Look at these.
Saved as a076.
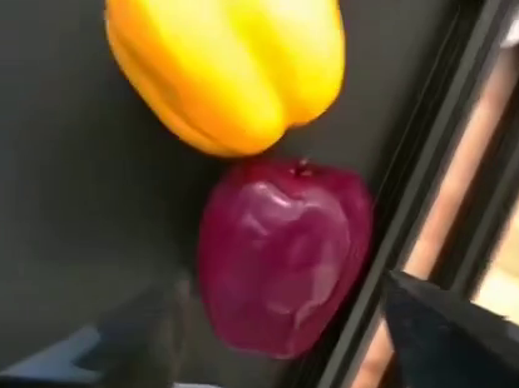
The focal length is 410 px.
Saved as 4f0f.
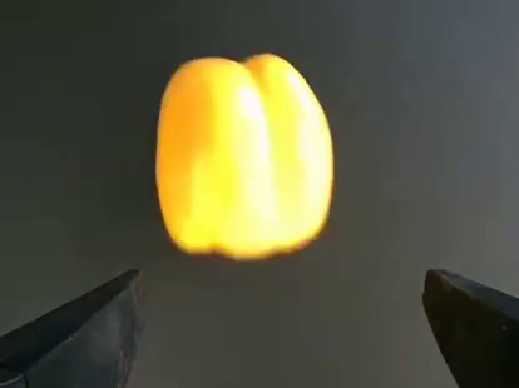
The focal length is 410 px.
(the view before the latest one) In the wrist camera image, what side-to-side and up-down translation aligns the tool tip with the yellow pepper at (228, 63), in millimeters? Roughly 20mm to the left and 59mm up.
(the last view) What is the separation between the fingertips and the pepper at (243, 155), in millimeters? About 52mm from the pepper at (243, 155).
